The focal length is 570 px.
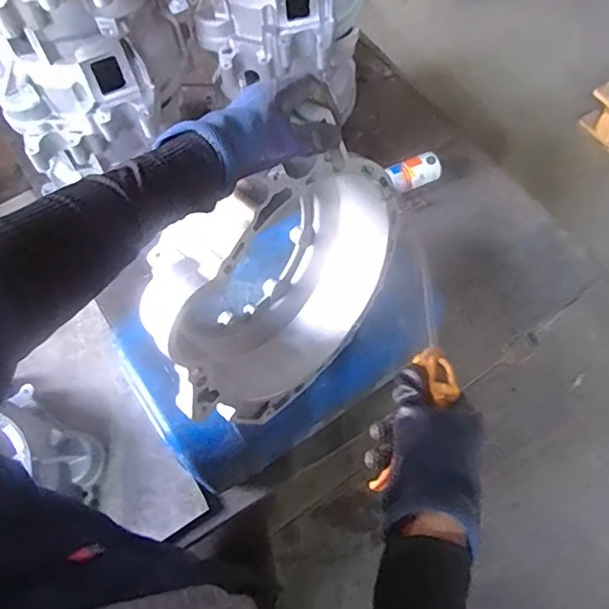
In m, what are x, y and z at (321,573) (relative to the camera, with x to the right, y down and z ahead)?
(0.037, 0.597, 1.256)

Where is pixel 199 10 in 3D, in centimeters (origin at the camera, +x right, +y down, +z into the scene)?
(-18.8, -53.0, 101.9)

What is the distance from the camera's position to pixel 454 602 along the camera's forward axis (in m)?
0.368

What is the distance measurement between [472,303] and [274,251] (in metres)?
0.437

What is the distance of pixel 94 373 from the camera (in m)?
1.042

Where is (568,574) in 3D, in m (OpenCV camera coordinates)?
(0.614, 0.629, 1.319)

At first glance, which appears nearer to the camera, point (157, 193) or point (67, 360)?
point (157, 193)

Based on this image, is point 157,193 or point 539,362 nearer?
point 157,193

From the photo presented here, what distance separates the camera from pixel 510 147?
2.051m

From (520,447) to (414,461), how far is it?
121.4 cm

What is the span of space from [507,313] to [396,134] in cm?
50.2

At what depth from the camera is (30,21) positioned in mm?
772

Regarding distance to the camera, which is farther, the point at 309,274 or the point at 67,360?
the point at 67,360

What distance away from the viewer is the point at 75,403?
3.312 ft

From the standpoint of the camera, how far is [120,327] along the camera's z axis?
0.844m

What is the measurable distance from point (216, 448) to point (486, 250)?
67.9 cm

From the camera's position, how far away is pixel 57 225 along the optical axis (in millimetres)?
370

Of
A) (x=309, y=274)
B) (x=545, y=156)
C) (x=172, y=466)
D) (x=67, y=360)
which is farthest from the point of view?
(x=545, y=156)

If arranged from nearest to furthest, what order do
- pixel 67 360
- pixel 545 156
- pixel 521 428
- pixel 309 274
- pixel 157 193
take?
pixel 157 193 → pixel 309 274 → pixel 67 360 → pixel 521 428 → pixel 545 156

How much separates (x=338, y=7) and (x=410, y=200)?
15.74 inches

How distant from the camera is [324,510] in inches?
53.22

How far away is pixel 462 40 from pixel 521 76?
28.3 centimetres

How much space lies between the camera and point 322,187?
2.462ft
